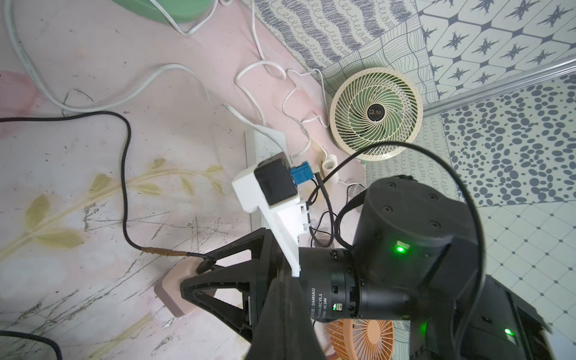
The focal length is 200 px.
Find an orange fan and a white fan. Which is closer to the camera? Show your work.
Orange fan: pixel (361, 339), depth ≈ 38.4 cm
White fan: pixel (376, 103), depth ≈ 54.8 cm
Depths: 38.4 < 54.8
Closer: orange fan
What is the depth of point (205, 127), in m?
0.303
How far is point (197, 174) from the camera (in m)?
0.283
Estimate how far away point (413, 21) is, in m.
0.473
